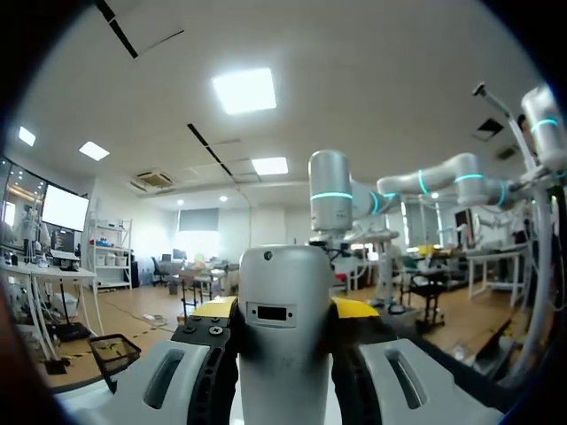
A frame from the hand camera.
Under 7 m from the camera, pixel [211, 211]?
yes
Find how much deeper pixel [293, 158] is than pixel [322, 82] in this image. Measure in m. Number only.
1.61
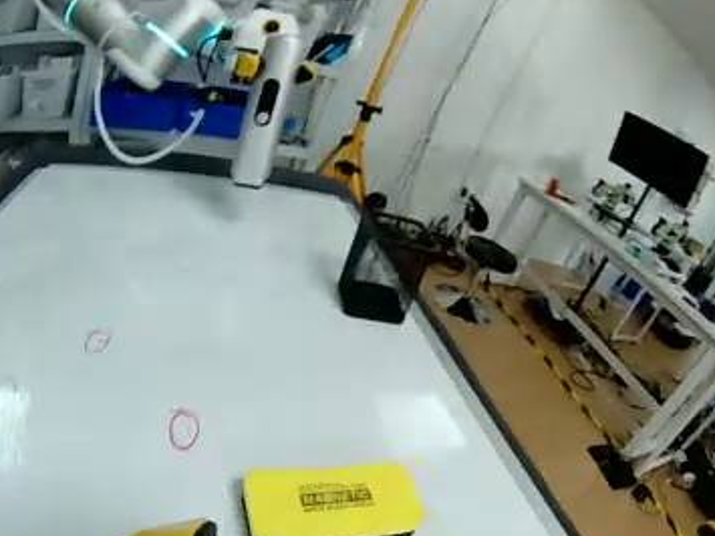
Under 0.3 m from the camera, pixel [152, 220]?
no
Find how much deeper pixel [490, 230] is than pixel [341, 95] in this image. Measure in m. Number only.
0.87
